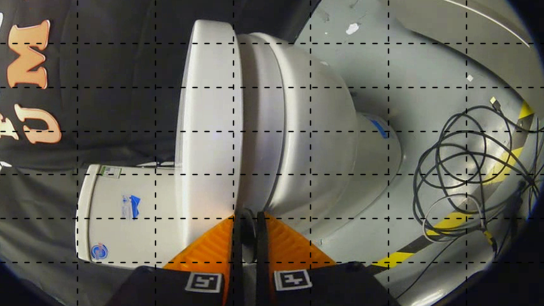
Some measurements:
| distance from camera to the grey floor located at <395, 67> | 357 millimeters |
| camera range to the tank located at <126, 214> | 398 millimeters |
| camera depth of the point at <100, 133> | 916 millimeters |
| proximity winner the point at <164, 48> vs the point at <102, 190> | The point at <102, 190> |
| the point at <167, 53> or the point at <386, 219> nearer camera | The point at <386, 219> |
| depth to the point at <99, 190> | 393 millimeters |
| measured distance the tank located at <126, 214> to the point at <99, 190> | 106 millimeters |
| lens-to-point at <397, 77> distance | 356 millimeters |
